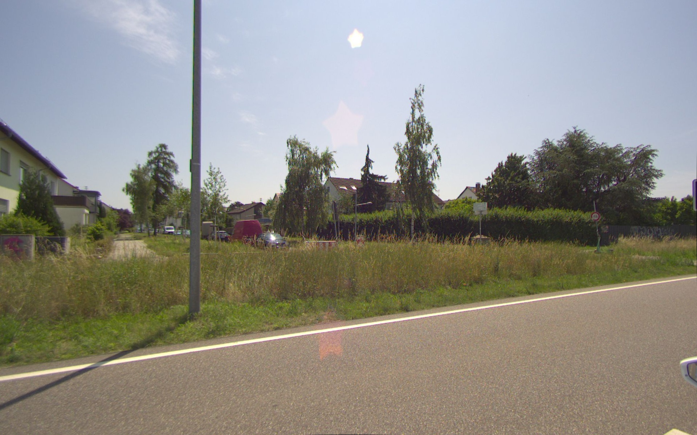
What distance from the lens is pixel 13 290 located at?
5.50 m

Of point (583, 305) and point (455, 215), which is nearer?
point (583, 305)

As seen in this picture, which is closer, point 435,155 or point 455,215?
point 435,155

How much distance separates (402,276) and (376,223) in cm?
3005

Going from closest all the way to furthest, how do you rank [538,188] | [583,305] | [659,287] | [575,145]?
1. [583,305]
2. [659,287]
3. [575,145]
4. [538,188]

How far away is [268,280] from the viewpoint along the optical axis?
7.02m

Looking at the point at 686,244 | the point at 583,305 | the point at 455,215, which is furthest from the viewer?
the point at 455,215

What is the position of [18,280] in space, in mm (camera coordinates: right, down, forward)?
(-5177, 909, 5558)

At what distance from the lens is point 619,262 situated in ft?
42.2

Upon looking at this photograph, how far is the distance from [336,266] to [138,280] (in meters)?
3.58

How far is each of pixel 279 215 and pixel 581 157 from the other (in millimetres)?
32425

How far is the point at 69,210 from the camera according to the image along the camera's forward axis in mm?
31888

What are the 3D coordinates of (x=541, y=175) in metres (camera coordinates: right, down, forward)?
(22.36, -5.06, 41.95)

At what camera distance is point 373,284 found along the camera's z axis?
7714 millimetres

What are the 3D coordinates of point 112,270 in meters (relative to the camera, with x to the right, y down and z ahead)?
(-3.96, 0.81, 5.93)

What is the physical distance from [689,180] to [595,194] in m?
25.5

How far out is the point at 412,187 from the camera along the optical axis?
2698 cm

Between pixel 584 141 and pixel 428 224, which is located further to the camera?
pixel 584 141

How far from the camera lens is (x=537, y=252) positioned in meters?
11.0

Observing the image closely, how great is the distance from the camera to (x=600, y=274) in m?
10.6

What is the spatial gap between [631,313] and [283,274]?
6232mm

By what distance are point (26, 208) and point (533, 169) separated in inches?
1828

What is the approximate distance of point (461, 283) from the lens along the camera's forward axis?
8.71 metres
